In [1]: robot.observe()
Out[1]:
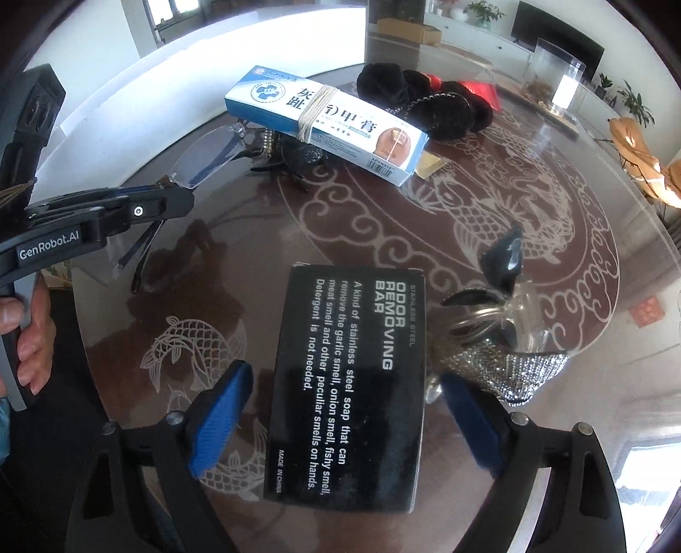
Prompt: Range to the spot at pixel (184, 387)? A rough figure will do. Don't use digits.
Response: One hundred twenty-six millimetres

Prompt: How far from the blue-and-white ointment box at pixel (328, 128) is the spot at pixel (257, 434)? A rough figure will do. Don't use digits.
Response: One hundred eighty-five millimetres

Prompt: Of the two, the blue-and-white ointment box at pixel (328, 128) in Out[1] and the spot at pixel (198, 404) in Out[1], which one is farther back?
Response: The blue-and-white ointment box at pixel (328, 128) in Out[1]

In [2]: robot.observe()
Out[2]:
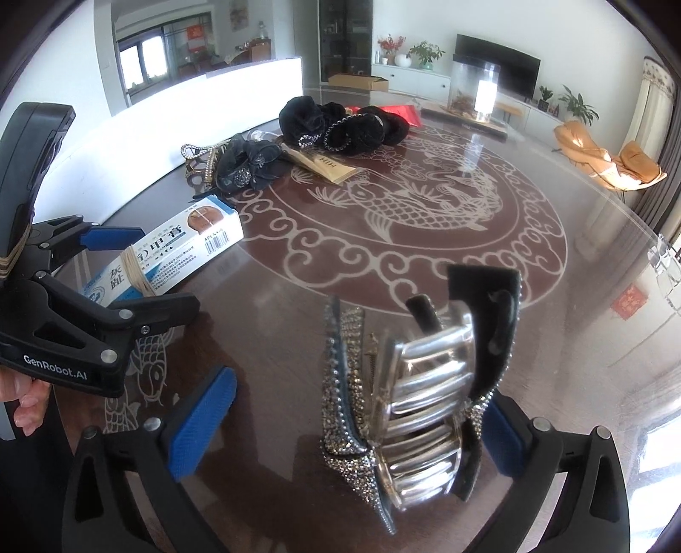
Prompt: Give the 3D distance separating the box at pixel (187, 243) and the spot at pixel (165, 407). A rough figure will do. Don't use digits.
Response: Ninety-eight millimetres

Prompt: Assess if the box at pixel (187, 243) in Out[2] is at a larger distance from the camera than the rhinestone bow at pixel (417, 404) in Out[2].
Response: Yes

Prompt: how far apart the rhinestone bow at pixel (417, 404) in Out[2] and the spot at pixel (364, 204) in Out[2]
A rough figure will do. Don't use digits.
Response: One hundred sixty millimetres

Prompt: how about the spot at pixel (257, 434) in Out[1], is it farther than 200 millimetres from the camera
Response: No

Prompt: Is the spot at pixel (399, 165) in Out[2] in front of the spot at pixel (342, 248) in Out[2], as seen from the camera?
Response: No

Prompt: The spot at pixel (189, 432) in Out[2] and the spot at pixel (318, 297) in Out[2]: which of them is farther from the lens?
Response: The spot at pixel (318, 297) in Out[2]

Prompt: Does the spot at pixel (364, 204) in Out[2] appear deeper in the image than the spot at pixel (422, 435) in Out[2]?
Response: Yes

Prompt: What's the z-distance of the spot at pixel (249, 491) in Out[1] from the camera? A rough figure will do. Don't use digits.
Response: One hundred four millimetres

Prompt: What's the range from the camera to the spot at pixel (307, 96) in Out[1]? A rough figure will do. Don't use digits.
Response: One hundred forty-three millimetres

